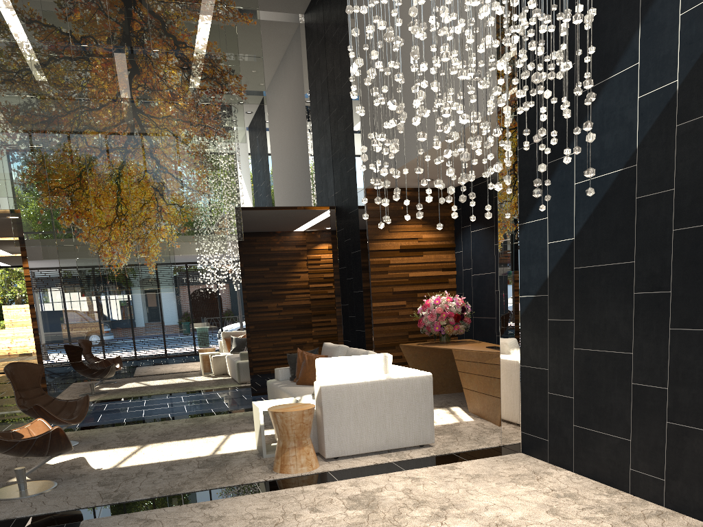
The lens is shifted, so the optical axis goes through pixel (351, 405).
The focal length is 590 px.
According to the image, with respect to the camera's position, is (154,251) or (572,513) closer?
(572,513)

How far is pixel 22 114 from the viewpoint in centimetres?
687

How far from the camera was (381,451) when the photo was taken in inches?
209

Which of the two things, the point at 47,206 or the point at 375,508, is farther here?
the point at 47,206

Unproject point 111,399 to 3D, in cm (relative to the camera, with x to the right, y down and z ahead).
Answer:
(-344, -10, 849)

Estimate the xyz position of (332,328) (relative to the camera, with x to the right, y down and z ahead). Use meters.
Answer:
(-0.39, -1.61, 12.36)

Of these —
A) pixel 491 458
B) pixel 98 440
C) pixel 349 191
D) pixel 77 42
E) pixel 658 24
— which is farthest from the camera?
pixel 349 191

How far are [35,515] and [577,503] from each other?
3.67 metres

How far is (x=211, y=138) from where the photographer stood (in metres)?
7.53

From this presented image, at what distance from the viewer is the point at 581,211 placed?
3.98 meters

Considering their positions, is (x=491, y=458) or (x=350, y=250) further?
(x=350, y=250)

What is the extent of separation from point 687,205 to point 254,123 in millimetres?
6913

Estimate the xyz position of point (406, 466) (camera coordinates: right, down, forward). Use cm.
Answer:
(45, 49, 482)

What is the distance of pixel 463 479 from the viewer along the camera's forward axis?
14.3 ft

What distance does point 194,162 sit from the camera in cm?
752

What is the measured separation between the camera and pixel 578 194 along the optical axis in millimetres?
3990

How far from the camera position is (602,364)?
395cm

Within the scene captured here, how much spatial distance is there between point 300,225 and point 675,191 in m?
8.54

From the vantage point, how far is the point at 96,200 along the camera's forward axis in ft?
23.7

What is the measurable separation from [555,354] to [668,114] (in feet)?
5.56

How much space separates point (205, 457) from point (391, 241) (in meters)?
4.16

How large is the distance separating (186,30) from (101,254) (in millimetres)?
2941

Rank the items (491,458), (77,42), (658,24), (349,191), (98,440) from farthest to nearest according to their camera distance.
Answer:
1. (349,191)
2. (77,42)
3. (98,440)
4. (491,458)
5. (658,24)
